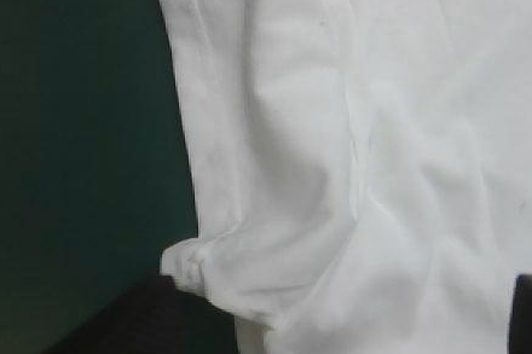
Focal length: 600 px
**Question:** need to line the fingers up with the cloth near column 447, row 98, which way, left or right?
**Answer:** right

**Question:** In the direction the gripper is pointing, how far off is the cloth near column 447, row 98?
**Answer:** ~191 mm

